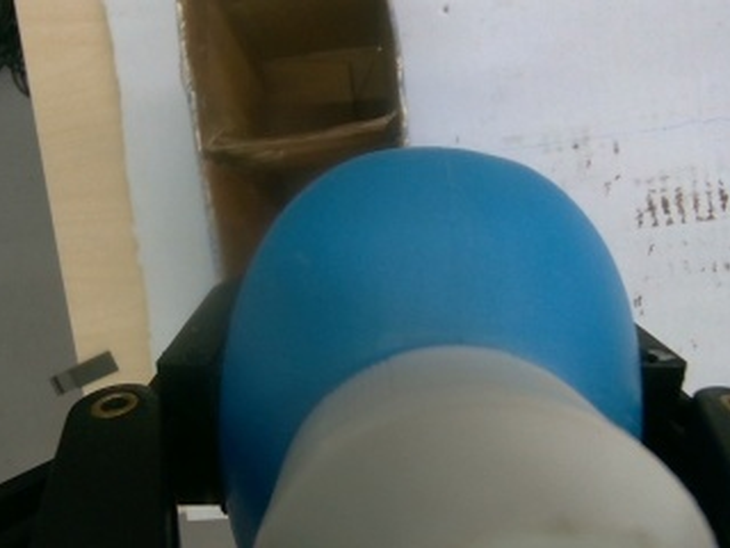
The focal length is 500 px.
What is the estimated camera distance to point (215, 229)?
25.1cm

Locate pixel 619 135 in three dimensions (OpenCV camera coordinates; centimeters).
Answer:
(20.2, -11.0, 40.0)

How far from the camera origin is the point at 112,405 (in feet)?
0.25

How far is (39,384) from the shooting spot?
3.710 feet

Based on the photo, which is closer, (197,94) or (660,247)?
(197,94)

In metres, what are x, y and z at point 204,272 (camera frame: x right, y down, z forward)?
(-0.140, -0.001, 0.424)

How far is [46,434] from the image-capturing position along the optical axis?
45.11 inches

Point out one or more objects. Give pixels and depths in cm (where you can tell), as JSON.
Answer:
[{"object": "white speckled sheet", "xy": [637, 103], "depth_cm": 39.7}, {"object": "pale wooden table", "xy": [78, 195], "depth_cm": 43.4}, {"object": "open brown cardboard box", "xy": [297, 103], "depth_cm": 39.8}, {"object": "rounded blue plastic bottle", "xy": [434, 284]}]

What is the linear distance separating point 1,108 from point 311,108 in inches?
41.33

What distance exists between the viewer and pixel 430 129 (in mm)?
402

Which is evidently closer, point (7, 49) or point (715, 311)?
point (715, 311)

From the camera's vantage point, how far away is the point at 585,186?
405 mm

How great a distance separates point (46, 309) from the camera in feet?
3.64

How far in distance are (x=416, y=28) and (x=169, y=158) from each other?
0.754 feet

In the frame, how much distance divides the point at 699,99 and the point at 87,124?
508 mm

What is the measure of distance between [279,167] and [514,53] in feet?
0.69

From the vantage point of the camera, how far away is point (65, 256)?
0.44 meters

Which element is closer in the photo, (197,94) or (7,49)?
(197,94)
